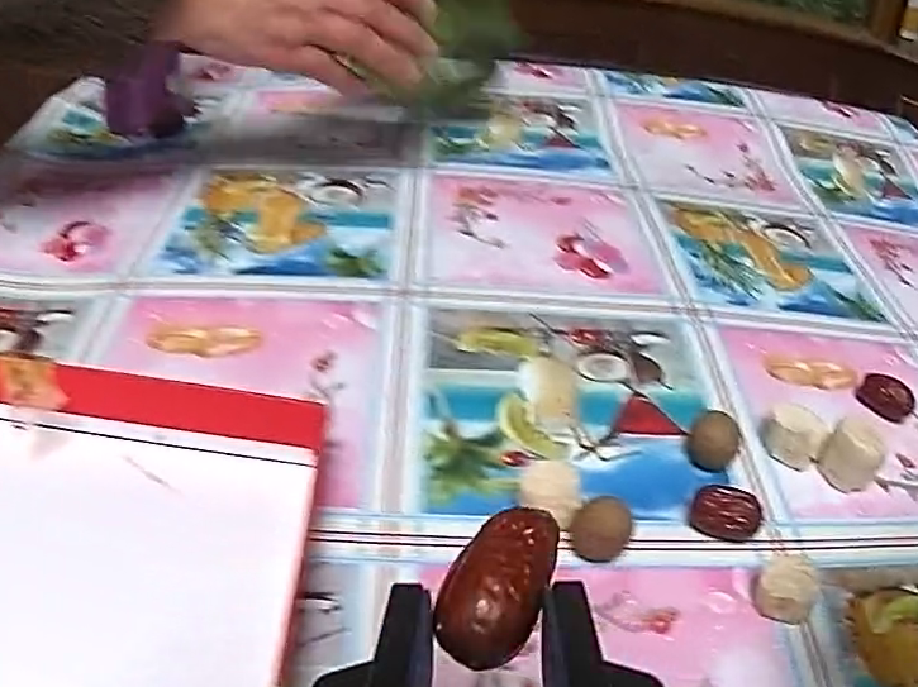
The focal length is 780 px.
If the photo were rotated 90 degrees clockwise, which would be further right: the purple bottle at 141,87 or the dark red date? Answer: the purple bottle
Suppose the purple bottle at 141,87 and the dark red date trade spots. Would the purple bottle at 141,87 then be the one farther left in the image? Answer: no
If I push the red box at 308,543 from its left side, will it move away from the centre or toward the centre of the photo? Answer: toward the centre
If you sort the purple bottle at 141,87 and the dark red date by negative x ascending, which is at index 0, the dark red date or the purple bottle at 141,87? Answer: the dark red date
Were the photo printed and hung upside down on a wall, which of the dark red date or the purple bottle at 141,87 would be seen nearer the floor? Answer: the purple bottle
